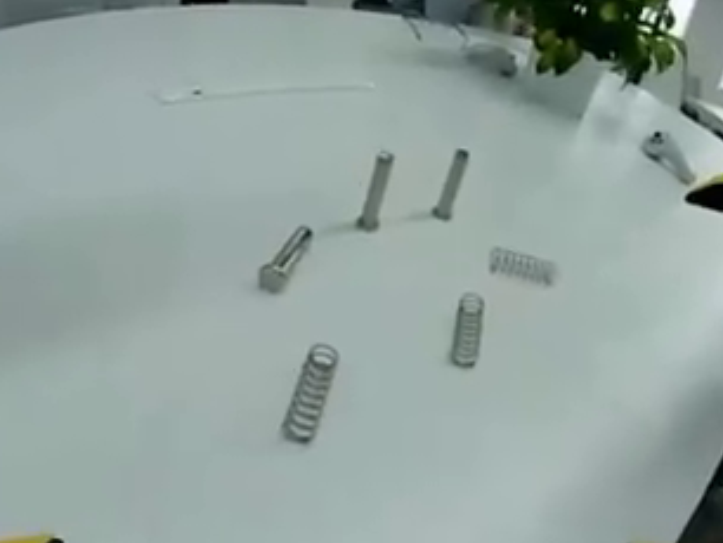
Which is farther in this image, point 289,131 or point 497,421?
point 289,131

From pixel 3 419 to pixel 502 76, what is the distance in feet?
3.323

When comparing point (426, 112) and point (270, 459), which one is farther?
point (426, 112)

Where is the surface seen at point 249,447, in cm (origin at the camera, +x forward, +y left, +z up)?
(20.6, 5.0, -7.7)

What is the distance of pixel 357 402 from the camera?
0.787 feet

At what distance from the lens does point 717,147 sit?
4.264ft

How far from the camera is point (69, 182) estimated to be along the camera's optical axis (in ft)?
1.106

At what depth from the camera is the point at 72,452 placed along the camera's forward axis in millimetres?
181

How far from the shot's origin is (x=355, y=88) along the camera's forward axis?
637mm

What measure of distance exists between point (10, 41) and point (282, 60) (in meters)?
0.505

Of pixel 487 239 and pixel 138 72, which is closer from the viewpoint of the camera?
pixel 487 239

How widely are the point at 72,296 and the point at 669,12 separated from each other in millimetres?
926

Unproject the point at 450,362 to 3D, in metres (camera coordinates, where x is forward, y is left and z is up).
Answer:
(0.276, -0.050, -0.051)

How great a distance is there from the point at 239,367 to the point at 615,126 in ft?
3.141

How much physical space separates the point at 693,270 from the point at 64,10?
1.320 meters

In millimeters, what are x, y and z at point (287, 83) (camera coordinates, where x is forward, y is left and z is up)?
(595, 92, 238)

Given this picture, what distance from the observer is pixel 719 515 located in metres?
0.231

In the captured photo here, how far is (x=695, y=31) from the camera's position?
13.803ft

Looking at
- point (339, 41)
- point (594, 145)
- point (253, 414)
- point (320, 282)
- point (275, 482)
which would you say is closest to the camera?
point (275, 482)

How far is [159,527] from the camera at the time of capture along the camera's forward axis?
16.7 centimetres

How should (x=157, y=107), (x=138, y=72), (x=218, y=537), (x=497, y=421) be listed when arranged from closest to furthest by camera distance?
(x=218, y=537) < (x=497, y=421) < (x=157, y=107) < (x=138, y=72)

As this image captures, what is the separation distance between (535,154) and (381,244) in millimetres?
344

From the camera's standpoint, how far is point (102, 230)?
30.1cm
